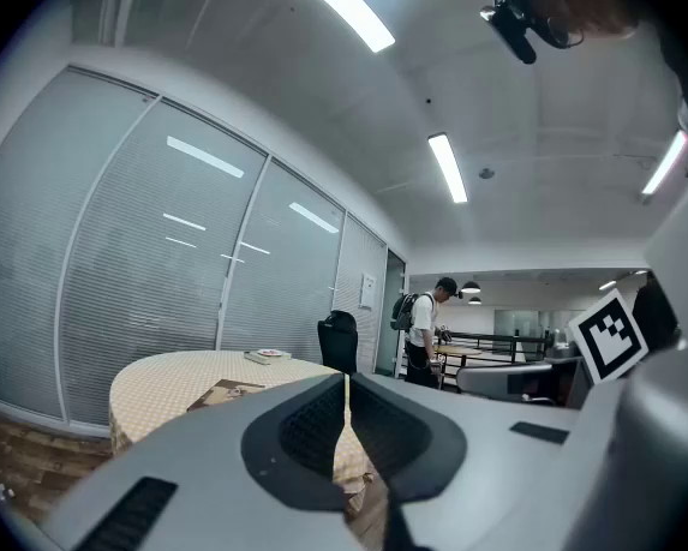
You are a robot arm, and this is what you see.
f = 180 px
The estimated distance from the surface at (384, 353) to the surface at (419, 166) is 10.2 ft.
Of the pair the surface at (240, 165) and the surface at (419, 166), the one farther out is the surface at (419, 166).
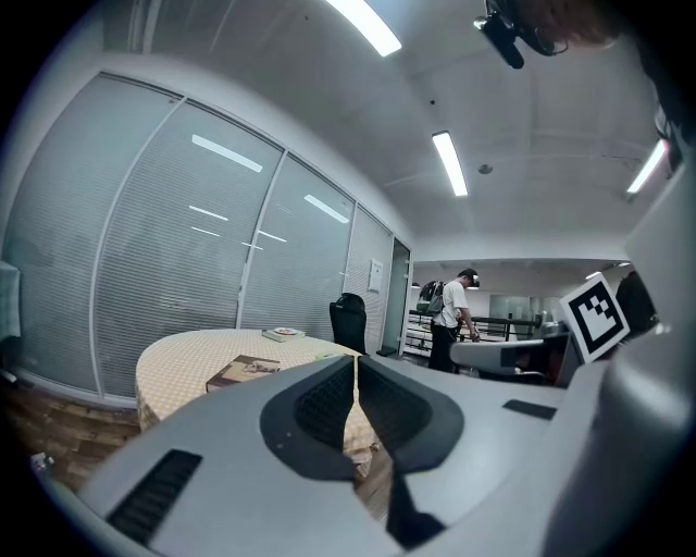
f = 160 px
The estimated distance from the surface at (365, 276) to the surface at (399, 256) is 4.6 ft.
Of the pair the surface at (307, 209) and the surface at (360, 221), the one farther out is the surface at (360, 221).
